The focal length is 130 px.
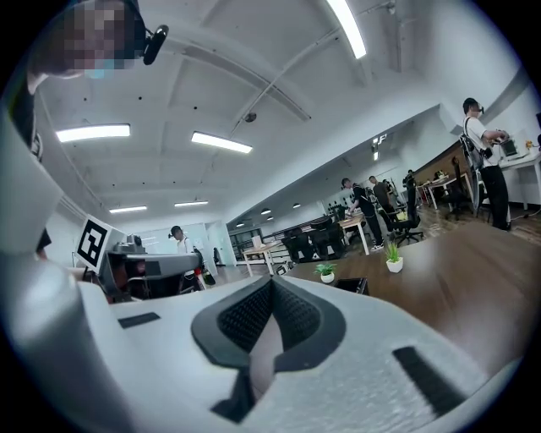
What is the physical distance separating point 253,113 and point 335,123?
194.1 centimetres

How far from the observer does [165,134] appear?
215.5 cm

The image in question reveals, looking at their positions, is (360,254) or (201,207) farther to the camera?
(201,207)

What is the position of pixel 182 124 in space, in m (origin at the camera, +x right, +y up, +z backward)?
(-1.971, 1.896, -2.139)

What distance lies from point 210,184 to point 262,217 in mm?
2686

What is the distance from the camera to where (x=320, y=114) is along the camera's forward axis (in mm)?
2590

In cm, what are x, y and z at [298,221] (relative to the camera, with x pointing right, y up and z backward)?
(117.2, -44.5, -543.3)

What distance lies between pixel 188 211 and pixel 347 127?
6.234 m

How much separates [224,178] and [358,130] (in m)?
4.666

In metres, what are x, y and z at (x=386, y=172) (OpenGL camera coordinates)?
(4.616, 1.524, -3.976)

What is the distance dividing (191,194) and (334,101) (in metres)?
6.129

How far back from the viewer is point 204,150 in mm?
3190

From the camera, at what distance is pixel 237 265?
5.429m

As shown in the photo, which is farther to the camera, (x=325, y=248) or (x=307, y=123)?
(x=307, y=123)

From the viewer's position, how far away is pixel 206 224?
18.559ft

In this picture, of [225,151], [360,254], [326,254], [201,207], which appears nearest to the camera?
[326,254]

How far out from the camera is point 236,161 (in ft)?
13.199

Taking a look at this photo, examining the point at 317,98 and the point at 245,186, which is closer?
the point at 317,98

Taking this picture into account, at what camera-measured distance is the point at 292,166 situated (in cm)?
338.7

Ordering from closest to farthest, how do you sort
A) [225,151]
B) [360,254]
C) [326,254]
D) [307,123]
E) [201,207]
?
1. [326,254]
2. [360,254]
3. [307,123]
4. [225,151]
5. [201,207]

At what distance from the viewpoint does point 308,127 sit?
286.5cm

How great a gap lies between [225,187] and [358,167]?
19.978ft

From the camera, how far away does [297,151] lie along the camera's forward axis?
10.534ft
